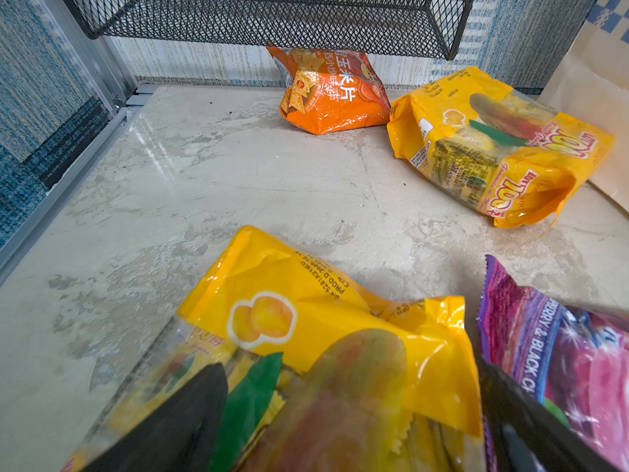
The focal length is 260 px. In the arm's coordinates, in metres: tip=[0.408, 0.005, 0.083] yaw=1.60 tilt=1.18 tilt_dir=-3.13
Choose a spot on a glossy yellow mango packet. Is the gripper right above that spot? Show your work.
Glossy yellow mango packet: at (315, 323)
Where the gripper would land: (347, 387)
Error right in the image ≈ -0.014 m
Error up in the image ≈ 0.020 m
Image right, in the arm's axes = (cos(yaw), sin(yaw)) = (cos(1.60), sin(1.60)) = (-0.029, 1.000)
Image up, in the arm's axes = (-sin(yaw), cos(yaw)) = (-1.000, -0.029)
Move = error right × image right + error up × image up = -0.014 × (-0.029, 1.000) + 0.020 × (-1.000, -0.029) = (-0.020, -0.015) m
Target = tip + move = (0.408, 0.005) + (-0.020, -0.015) = (0.388, -0.010) m
Length of the move = √((-0.020)² + (-0.015)²) = 0.025 m
Lined up (within 0.02 m)? 0.025 ≥ 0.02, so no
